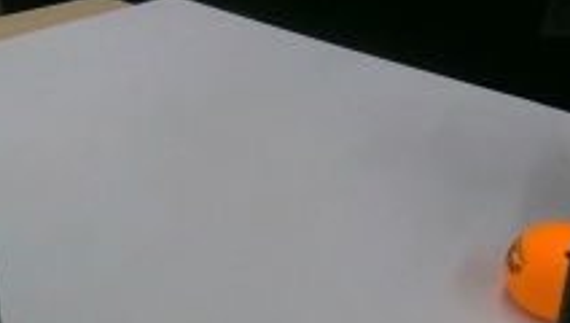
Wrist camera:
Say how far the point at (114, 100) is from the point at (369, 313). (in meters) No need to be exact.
about 0.22 meters
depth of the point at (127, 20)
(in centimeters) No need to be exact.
about 52 centimeters
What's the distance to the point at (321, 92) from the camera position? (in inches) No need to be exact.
about 17 inches
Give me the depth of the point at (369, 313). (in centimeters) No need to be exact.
about 24 centimeters
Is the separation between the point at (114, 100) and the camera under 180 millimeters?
no
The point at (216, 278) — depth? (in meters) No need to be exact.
about 0.24 meters
